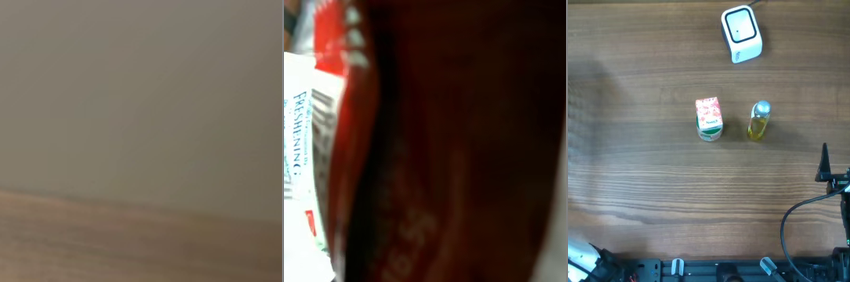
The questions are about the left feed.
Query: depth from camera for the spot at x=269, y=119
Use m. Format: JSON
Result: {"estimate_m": 0.627}
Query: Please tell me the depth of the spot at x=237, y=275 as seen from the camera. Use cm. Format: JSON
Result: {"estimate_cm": 54.2}
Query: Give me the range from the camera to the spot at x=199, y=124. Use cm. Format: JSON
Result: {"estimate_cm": 62.4}
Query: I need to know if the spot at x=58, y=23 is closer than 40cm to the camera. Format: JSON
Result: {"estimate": false}
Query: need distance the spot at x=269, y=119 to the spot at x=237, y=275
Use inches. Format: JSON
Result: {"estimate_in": 6.6}
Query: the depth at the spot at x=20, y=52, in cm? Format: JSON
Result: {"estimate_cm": 59.1}
